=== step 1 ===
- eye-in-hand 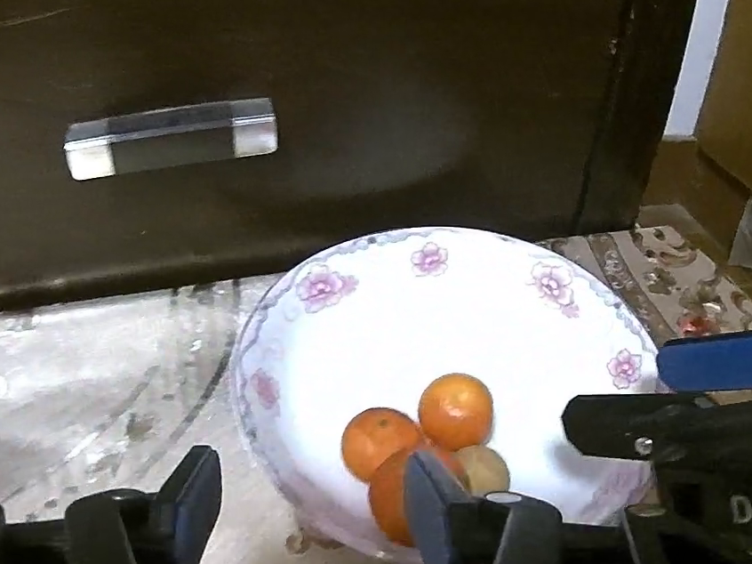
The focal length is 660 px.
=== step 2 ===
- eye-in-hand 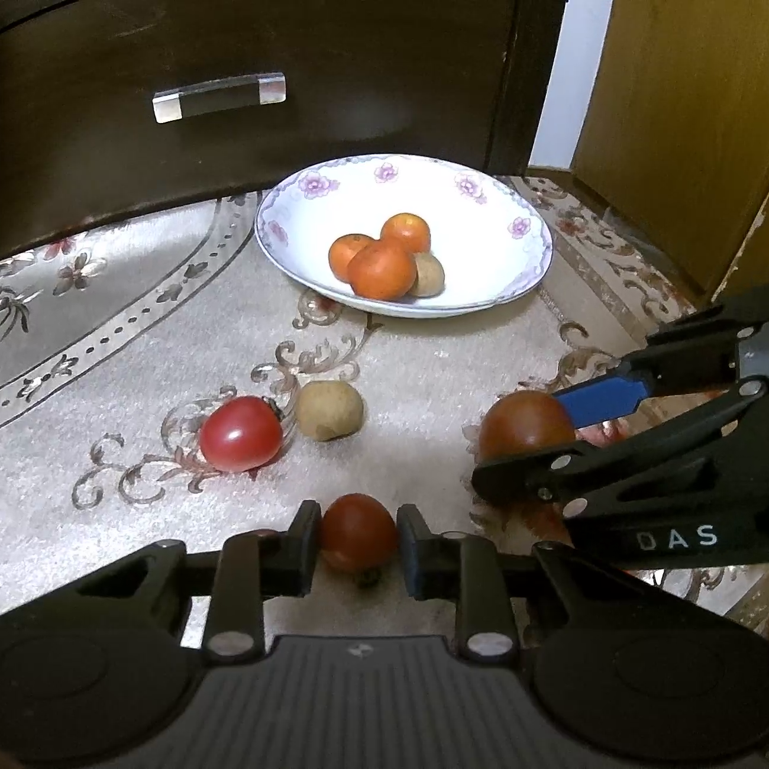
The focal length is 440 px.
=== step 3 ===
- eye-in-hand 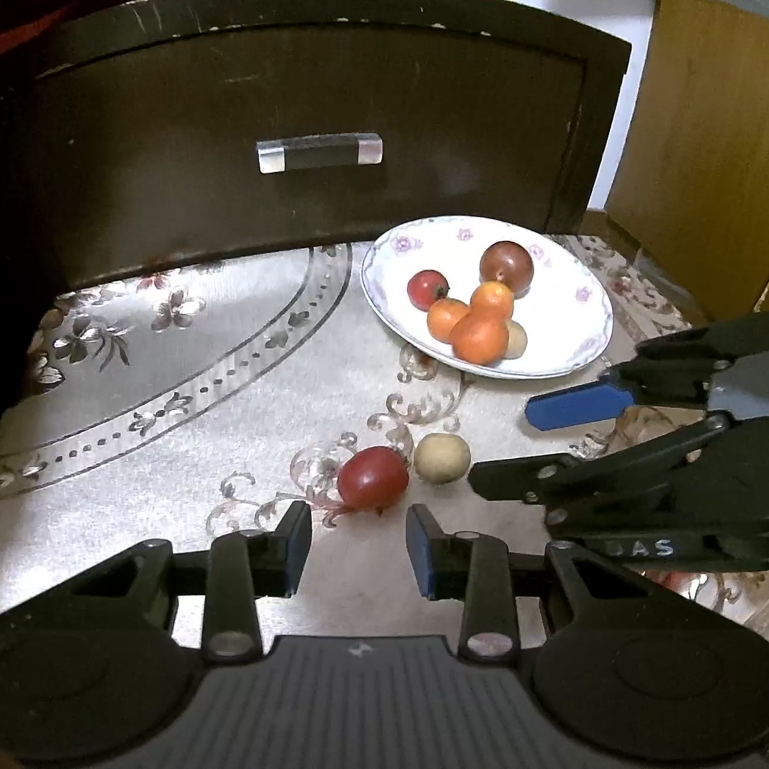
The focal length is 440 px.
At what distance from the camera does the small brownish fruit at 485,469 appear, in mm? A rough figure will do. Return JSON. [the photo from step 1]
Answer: {"estimate_mm": 228}
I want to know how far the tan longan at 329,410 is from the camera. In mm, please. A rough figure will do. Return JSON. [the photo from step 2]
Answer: {"estimate_mm": 178}
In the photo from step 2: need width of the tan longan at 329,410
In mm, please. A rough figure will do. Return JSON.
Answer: {"estimate_mm": 29}
